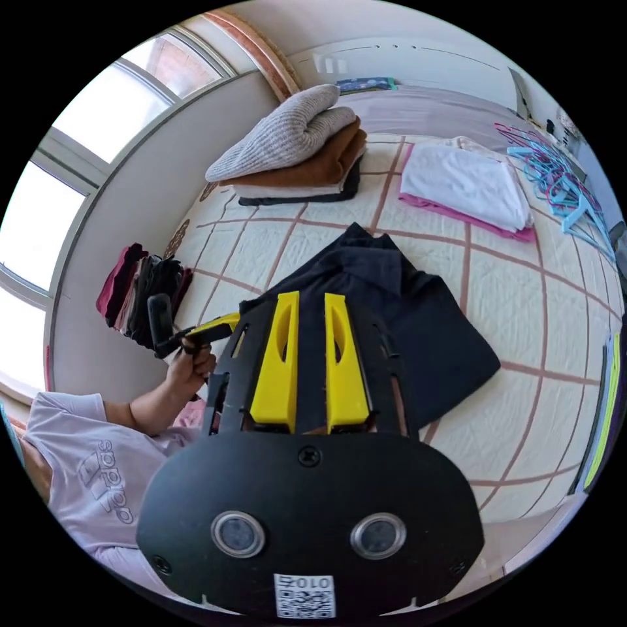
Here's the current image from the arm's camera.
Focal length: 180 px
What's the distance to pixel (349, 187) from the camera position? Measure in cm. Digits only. 32.9
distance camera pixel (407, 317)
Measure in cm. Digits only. 24.1
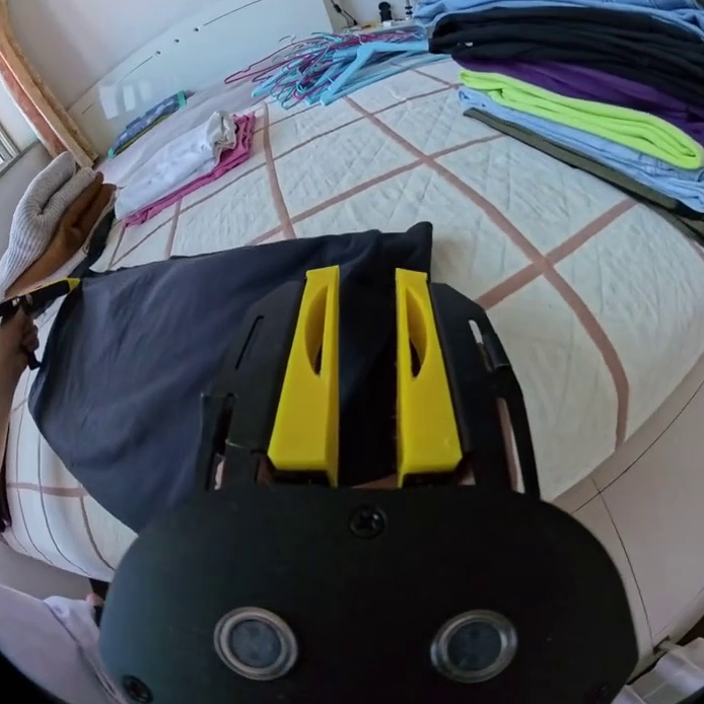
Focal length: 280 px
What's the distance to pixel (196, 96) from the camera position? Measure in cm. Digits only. 103.5
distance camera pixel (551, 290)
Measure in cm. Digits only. 17.3
